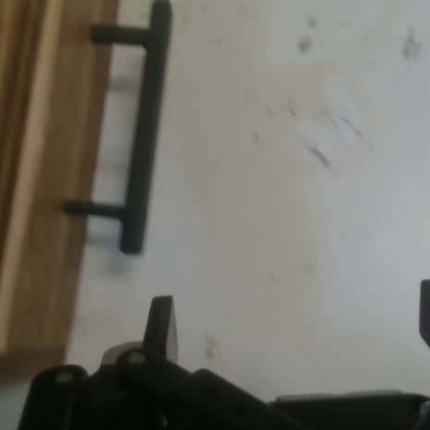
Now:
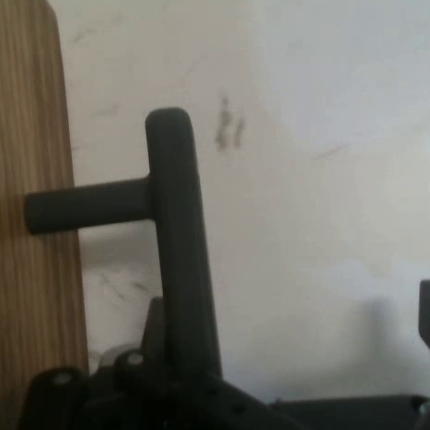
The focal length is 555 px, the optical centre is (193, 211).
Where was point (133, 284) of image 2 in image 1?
[342, 117]
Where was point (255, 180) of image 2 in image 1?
[423, 76]
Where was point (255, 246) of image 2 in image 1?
[416, 110]
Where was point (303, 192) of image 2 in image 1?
out of view
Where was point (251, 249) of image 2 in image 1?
[414, 111]
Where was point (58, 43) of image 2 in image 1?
out of view
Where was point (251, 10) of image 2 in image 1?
out of view
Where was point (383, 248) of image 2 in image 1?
out of view
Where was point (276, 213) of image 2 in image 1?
out of view
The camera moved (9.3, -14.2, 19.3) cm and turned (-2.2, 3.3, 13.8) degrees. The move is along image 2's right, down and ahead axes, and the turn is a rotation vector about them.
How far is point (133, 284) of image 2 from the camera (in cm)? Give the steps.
Same point in image 1: (342, 117)
Lens distortion: small
With the camera's turn undone = (342, 117) rotated by (2.2, -3.3, -13.8) degrees = (281, 67)
Disparity in y = 67 − 284 = -217 px
Pixels from centre = 67 − 211 = -144 px
Depth = (focal length × move down − pixels from centre × move ahead) ÷ disparity = (555 × (-14.2) − (-144) × 19.3) ÷ (-217) = (-7881 − (-2779.2)) ÷ (-217) = -5101.8 ÷ (-217) = 23.5 cm
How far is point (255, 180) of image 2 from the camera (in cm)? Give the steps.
Same point in image 1: (423, 76)
Lens distortion: small
With the camera's turn undone = (423, 76) rotated by (2.2, -3.3, -13.8) degrees = (348, 9)
Disparity in y = 9 − 180 = -171 px
Pixels from centre = 9 − 211 = -202 px
Depth = (focal length × move down − pixels from centre × move ahead) ÷ disparity = (555 × (-14.2) − (-202) × 19.3) ÷ (-171) = (-7881 − (-3898.6)) ÷ (-171) = -3982.4 ÷ (-171) = 23.3 cm
